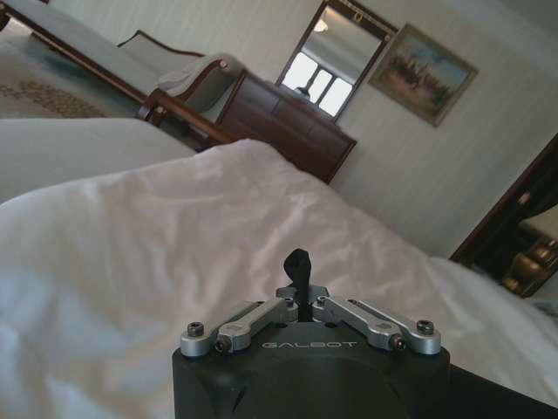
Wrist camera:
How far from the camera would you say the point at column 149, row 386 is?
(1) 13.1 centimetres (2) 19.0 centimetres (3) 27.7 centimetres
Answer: 3
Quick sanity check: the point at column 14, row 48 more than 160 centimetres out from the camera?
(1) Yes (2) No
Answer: 1
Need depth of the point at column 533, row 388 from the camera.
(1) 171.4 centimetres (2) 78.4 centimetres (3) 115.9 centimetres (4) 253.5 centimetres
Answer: 2
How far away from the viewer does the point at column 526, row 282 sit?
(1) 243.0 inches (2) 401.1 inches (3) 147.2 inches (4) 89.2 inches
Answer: 4
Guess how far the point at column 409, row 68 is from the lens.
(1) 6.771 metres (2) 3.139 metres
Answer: 2
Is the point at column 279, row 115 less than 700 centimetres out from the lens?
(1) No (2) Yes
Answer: 2
